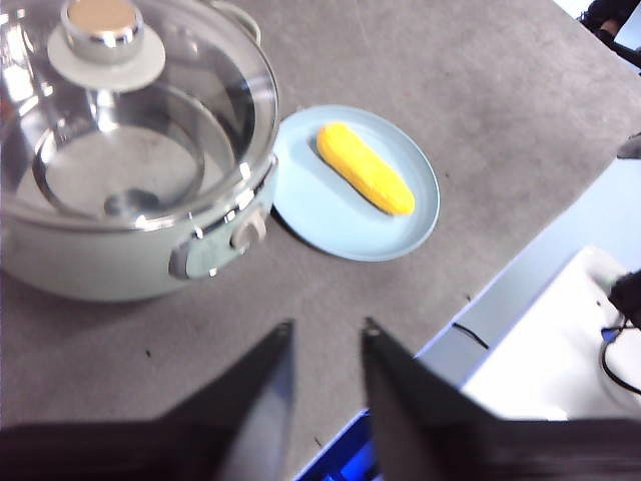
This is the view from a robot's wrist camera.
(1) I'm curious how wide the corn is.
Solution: 1.7 in
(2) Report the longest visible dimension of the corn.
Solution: 5.3 in
